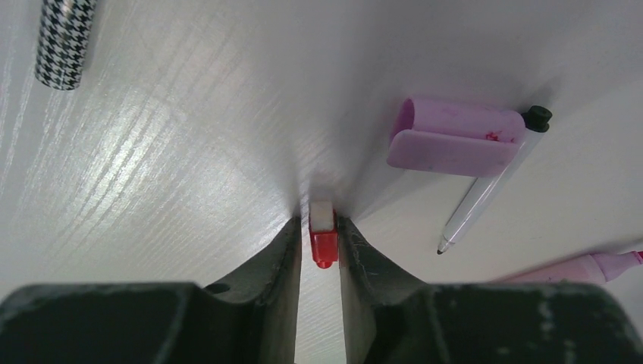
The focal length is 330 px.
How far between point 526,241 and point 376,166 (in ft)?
0.344

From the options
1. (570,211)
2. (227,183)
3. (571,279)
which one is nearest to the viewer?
(227,183)

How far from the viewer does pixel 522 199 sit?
144 millimetres

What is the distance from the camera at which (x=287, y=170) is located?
12.5 cm

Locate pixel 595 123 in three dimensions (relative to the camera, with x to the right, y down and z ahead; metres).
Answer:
(0.097, -0.021, 0.115)

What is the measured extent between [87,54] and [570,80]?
0.144 meters

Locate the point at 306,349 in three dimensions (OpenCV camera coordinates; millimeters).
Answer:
(-14, 145, 283)

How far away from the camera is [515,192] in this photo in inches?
5.56

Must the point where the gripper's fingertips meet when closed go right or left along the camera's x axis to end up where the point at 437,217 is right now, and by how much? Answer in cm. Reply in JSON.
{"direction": "right", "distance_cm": 5.5}

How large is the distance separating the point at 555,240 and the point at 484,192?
7.5cm

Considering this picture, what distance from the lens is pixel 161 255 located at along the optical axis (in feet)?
0.538

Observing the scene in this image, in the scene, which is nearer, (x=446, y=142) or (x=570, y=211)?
(x=446, y=142)

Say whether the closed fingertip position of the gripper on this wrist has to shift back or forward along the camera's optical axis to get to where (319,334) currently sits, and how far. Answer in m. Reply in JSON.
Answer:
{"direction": "forward", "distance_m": 0.108}

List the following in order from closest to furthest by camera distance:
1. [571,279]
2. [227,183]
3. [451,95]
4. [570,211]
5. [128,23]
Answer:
[128,23], [451,95], [227,183], [570,211], [571,279]

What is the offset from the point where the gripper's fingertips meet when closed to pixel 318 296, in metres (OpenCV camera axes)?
(-0.001, 0.054, 0.057)

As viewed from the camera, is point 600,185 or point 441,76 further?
point 600,185

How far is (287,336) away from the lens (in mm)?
88

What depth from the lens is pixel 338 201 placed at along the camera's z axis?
0.139 m

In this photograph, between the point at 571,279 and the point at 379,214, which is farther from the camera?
the point at 571,279

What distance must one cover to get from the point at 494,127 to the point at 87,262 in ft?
0.638

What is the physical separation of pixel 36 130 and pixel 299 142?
8.7 centimetres

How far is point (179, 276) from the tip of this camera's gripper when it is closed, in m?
0.091

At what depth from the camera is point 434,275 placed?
0.193 meters

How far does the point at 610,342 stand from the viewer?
3.1 centimetres

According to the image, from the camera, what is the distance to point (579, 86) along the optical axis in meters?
0.104

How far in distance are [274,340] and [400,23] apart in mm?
83

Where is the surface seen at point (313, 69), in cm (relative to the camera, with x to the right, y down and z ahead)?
(-0.3, -3.3, 9.5)
